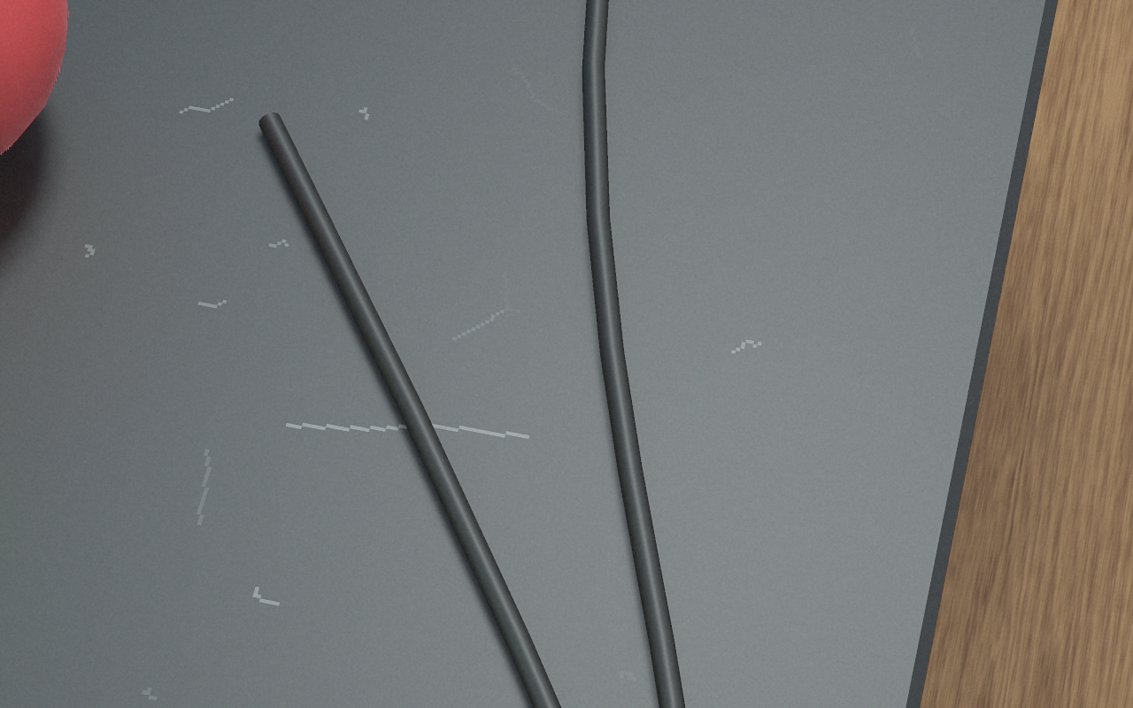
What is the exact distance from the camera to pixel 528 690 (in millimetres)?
588

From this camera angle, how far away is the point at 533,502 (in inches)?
24.04

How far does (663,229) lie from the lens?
64.1 centimetres

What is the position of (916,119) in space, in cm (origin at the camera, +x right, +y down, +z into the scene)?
(6.2, -4.1, 65.5)

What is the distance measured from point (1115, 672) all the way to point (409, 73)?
2.579 feet

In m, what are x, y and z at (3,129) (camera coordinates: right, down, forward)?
(-0.095, -0.038, 0.622)

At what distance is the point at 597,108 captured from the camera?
2.135 ft

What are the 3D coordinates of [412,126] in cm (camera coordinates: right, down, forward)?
(-2.7, -4.0, 65.4)

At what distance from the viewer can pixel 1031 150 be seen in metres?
1.526

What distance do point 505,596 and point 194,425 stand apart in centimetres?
6.3

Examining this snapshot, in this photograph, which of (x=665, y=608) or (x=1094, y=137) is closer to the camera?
(x=665, y=608)

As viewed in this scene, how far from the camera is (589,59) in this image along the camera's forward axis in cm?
65.7

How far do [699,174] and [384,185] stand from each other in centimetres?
5.5

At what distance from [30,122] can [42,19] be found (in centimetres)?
2.1

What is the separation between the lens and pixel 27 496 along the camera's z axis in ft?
2.005

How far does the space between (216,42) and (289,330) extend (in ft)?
0.211

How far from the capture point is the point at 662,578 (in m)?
0.600

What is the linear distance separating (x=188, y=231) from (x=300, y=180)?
0.021 m

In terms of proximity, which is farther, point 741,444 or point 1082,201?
point 1082,201

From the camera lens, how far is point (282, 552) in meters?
0.605
